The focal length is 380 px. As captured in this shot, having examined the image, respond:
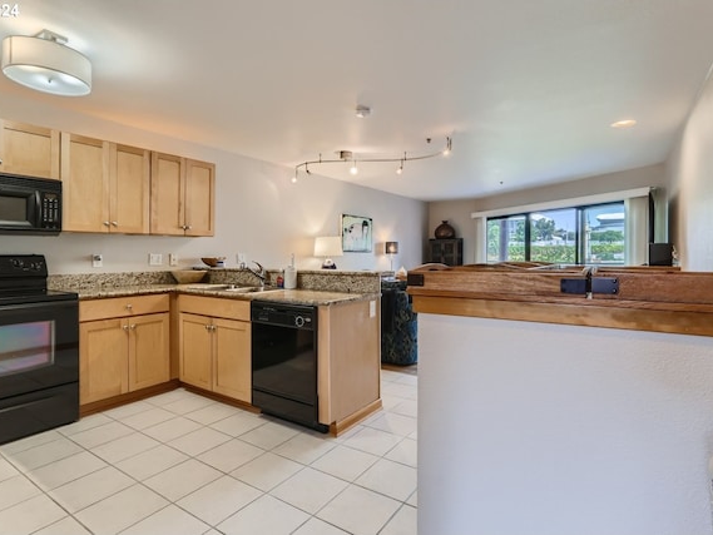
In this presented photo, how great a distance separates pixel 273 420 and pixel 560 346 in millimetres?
2417

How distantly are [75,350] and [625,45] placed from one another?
4.06m

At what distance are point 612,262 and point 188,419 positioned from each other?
5.81 m

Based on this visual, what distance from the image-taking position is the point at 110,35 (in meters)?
2.10

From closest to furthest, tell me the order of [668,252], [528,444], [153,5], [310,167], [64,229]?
[528,444], [153,5], [64,229], [668,252], [310,167]

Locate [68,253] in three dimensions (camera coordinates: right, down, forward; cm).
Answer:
(-239, -11, 318)

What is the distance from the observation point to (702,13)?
6.17ft

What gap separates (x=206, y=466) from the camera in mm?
2133

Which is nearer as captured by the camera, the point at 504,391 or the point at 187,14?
the point at 504,391

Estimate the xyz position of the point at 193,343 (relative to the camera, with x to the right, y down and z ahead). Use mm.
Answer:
(-1378, 648, 3224)

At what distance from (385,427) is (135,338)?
2.11m

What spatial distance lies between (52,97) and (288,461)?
3.20m

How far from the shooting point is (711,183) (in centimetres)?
243

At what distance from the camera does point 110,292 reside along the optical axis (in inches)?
118

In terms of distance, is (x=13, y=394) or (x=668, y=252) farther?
(x=668, y=252)

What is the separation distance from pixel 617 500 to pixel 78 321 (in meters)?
3.21

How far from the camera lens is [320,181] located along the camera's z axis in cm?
555

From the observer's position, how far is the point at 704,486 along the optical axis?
63 centimetres

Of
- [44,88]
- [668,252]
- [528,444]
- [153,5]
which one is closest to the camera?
[528,444]

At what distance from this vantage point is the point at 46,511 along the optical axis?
1.76m

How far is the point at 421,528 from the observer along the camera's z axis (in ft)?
3.24

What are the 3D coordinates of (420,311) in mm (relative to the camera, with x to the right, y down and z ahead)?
(165, 113, 968)

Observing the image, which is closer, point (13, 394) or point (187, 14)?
point (187, 14)
